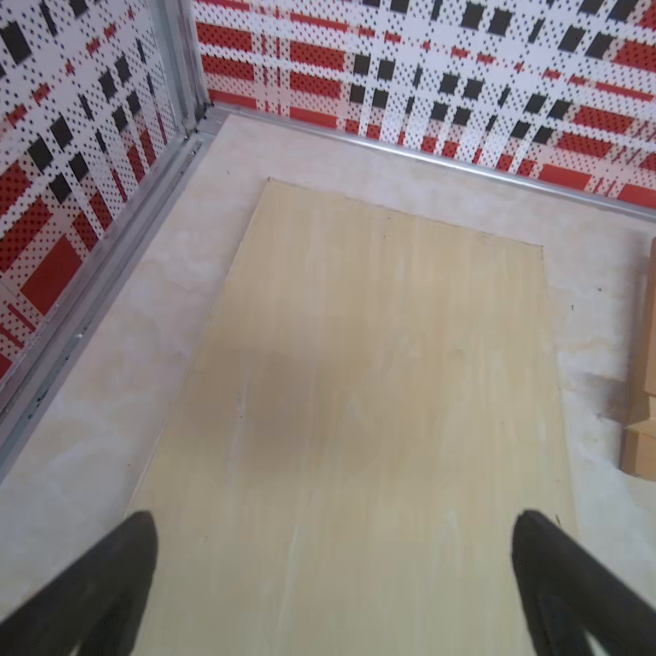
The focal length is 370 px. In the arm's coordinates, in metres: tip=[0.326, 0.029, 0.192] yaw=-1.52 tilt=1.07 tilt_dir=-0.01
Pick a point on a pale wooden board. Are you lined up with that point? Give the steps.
Pale wooden board: at (362, 440)
Where the gripper would land if lowered vertically: (303, 568)
Gap right in the picture ~ 0.042 m
Gap up in the picture ~ 0.078 m
Picture right, in the arm's axes = (cos(yaw), sin(yaw)) = (cos(-1.52), sin(-1.52)) = (0.051, -0.999)
Picture up, in the arm's axes = (-sin(yaw), cos(yaw)) = (0.999, 0.051)
Move = gap right * picture right + gap up * picture up = 0.042 * (0.051, -0.999) + 0.078 * (0.999, 0.051) = (0.080, -0.038) m
Goal = tip + move = (0.326, 0.029) + (0.080, -0.038) = (0.406, -0.009) m
Length of the move = sqrt(0.080**2 + (-0.038)**2) = 0.089 m
Lined up (within 0.02 m)? 0.089 >= 0.02, so no
